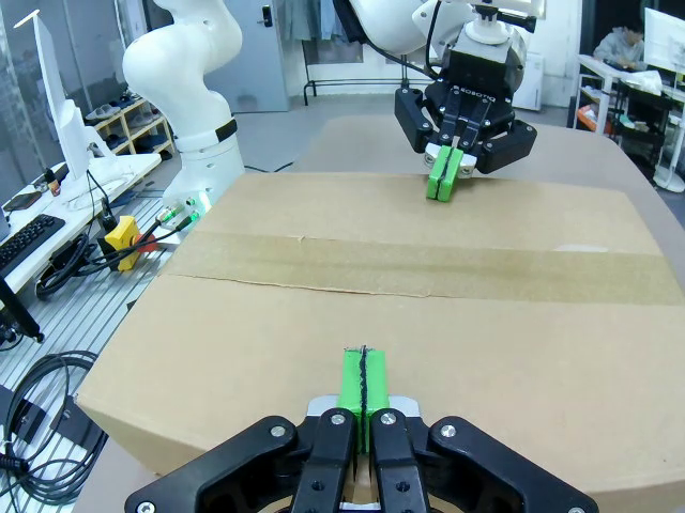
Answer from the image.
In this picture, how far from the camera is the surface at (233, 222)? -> Roughly 28.0 cm.
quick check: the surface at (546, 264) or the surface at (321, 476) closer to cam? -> That's the surface at (321, 476).
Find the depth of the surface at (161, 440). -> Close to 15.4 cm.
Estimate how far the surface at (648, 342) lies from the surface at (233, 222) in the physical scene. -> 27.3 cm
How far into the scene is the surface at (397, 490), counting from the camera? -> That's 7.5 cm.
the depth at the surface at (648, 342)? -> Estimated at 14.2 cm.
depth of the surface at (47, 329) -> Estimated at 61.7 cm.
